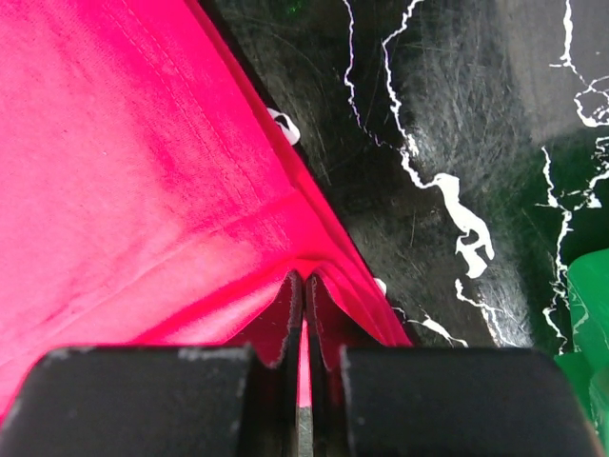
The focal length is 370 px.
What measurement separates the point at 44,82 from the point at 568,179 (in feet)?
0.599

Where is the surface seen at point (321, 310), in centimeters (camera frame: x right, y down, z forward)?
(0.3, 2.1, 10.2)

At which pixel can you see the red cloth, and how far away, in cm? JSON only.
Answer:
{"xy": [144, 171], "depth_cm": 14.4}

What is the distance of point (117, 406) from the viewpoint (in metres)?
0.031

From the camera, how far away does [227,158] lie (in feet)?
0.444

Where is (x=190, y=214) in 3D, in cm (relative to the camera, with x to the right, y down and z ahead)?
(-4.8, -0.7, 15.3)

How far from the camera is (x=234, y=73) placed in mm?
115

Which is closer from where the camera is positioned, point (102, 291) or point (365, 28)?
point (365, 28)

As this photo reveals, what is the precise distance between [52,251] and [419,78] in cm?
18.4

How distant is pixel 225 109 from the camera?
0.123 meters

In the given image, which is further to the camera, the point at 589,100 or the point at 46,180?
the point at 46,180

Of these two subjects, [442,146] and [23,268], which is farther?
[23,268]

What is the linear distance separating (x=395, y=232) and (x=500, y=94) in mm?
59

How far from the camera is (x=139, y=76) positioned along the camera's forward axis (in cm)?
12.1

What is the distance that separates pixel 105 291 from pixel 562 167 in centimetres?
21.0

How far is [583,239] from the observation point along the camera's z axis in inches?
5.48

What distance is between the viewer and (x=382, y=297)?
0.542 ft

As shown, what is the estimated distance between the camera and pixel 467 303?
0.537 feet
